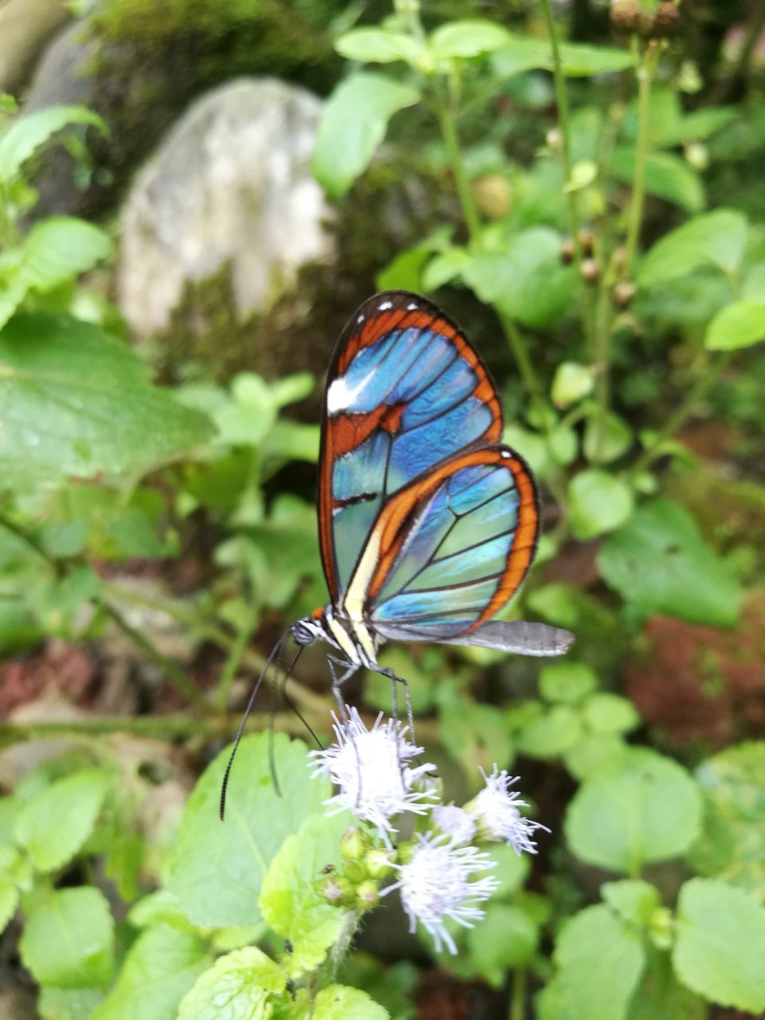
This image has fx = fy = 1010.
Q1. Is the glasswing butterfly near (417, 495)'s width under 5 cm? Return a boolean.
A1. true

Q2. Length of the glasswing butterfly near (417, 495), in cm?
A2. 4.4

Q3. Estimate the flower cluster near (429, 851)'s real width, not how big it looks in the image. (in cm)
A3. 2.2

Q4. Depth-wise, the glasswing butterfly near (417, 495) or the flower cluster near (429, 851): which comes first?
A4. flower cluster

